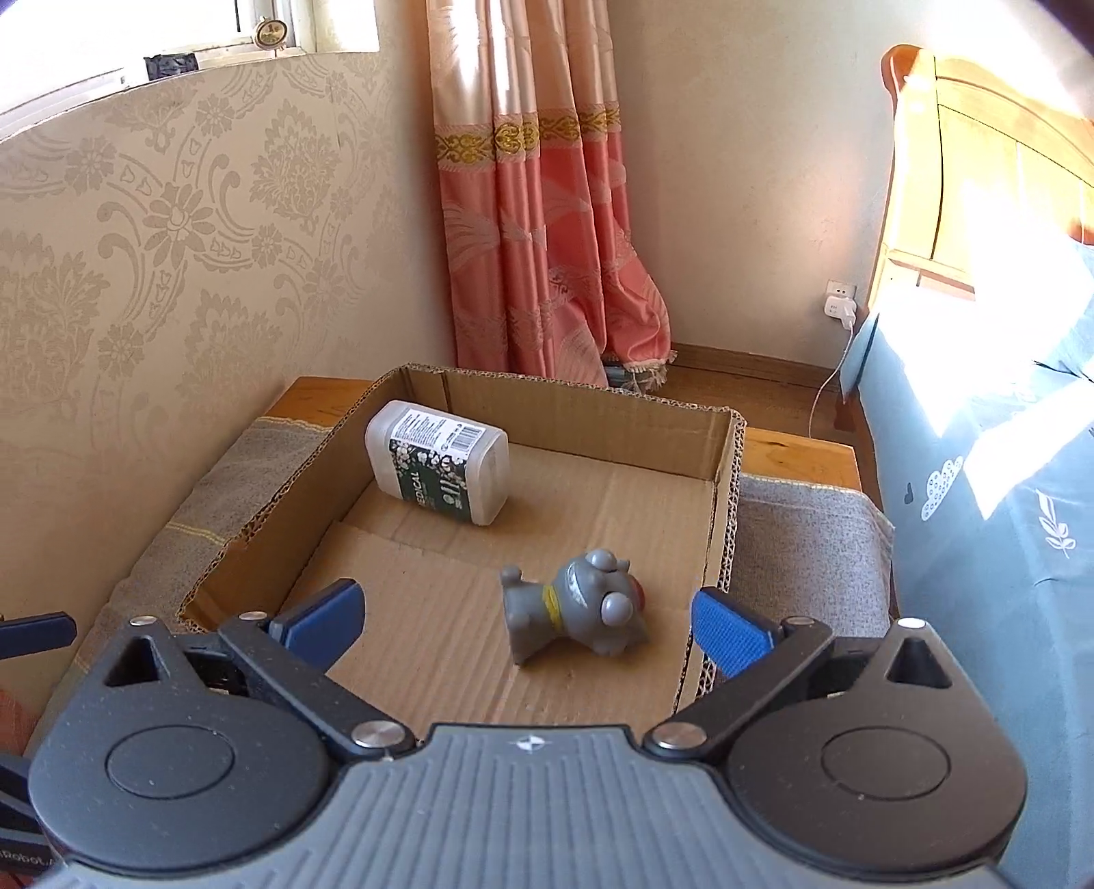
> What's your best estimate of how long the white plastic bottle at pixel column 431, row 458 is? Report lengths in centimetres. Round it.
10
